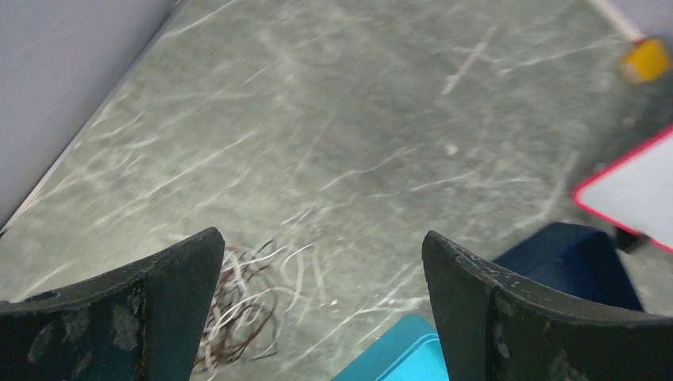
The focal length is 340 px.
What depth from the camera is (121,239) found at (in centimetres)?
34.6

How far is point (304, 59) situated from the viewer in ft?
1.218

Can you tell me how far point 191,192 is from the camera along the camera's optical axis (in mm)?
356

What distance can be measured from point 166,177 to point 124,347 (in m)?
0.304

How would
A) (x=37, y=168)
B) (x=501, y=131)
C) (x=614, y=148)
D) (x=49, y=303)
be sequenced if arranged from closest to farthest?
(x=49, y=303), (x=37, y=168), (x=501, y=131), (x=614, y=148)

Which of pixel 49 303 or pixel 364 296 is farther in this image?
pixel 364 296

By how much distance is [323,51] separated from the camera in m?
0.374

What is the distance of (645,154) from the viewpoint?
34.0cm

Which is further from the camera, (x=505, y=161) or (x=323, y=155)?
(x=505, y=161)

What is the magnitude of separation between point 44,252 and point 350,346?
0.331m

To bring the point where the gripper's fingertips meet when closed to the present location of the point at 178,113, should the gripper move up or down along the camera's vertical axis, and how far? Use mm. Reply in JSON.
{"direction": "up", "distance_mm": 99}

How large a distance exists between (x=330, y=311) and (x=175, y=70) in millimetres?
306

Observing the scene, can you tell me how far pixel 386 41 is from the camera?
38.6 cm

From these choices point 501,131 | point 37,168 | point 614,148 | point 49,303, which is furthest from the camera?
point 614,148

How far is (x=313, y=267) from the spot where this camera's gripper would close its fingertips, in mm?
239

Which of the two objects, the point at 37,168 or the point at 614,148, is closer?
the point at 37,168

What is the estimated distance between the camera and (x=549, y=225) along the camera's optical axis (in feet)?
1.384

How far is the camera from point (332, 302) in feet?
1.258

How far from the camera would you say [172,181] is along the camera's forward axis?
0.353 meters

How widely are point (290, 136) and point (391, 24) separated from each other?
0.173 m

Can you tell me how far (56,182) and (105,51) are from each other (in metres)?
0.137

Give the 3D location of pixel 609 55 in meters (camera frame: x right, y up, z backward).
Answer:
(0.352, 0.175, -0.434)

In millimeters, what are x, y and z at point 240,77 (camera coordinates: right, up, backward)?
(-100, 122, -361)

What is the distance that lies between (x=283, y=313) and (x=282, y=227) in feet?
0.313

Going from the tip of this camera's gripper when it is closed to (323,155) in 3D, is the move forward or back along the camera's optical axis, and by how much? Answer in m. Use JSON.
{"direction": "forward", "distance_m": 0.228}

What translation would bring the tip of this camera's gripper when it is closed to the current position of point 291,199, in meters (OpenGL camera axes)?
(-0.042, 0.010, -0.224)

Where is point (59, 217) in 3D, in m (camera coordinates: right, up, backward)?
(-0.275, -0.025, -0.336)
